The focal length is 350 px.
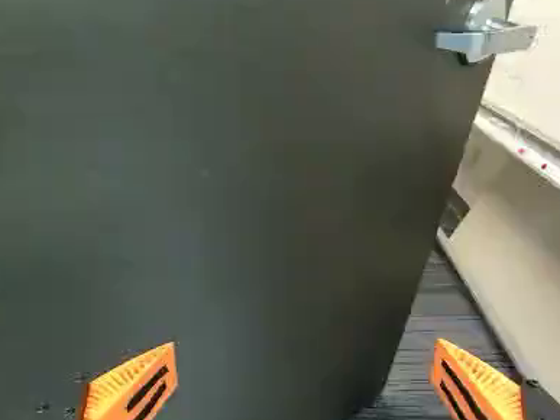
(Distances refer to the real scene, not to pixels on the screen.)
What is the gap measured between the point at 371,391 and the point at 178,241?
0.868 metres

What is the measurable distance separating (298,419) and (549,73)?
3.793ft

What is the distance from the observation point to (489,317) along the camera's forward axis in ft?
3.991

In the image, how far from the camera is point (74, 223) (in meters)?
0.317

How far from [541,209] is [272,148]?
1162 millimetres

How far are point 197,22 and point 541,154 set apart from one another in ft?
3.447

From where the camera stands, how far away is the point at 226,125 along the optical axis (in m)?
0.362

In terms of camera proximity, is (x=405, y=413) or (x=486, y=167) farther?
(x=486, y=167)

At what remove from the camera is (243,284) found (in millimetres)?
469

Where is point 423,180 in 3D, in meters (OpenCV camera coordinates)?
(0.250, -0.051, 0.606)

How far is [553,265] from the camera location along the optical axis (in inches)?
41.06

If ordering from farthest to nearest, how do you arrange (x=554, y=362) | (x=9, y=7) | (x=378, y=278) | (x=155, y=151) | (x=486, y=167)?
(x=486, y=167) > (x=554, y=362) > (x=378, y=278) > (x=155, y=151) > (x=9, y=7)

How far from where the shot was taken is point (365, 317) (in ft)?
2.366

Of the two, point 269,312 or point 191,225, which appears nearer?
point 191,225

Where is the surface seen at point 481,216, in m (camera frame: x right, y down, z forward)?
(0.894, 0.028, 1.499)

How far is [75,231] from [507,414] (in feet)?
1.129

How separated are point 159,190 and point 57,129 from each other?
9.4 cm

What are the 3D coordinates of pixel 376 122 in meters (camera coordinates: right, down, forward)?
(0.130, -0.114, 0.479)

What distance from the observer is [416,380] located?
1071 millimetres

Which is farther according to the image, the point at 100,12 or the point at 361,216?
the point at 361,216

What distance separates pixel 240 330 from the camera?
50.7 centimetres

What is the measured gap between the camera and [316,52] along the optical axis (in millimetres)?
384

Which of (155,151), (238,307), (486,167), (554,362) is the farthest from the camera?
(486,167)
